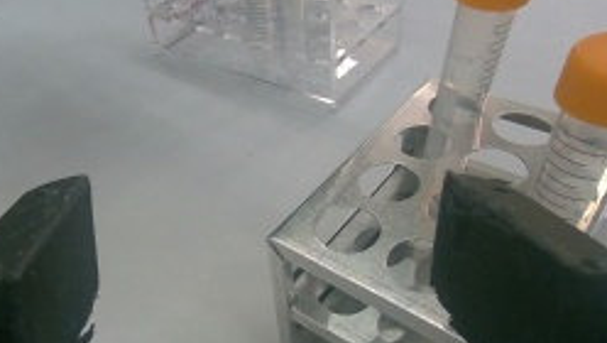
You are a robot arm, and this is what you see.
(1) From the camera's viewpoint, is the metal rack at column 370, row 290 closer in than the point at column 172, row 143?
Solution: Yes.
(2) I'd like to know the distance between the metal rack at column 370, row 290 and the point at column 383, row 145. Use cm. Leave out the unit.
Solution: 6.0
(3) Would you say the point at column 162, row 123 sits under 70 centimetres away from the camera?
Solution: Yes.
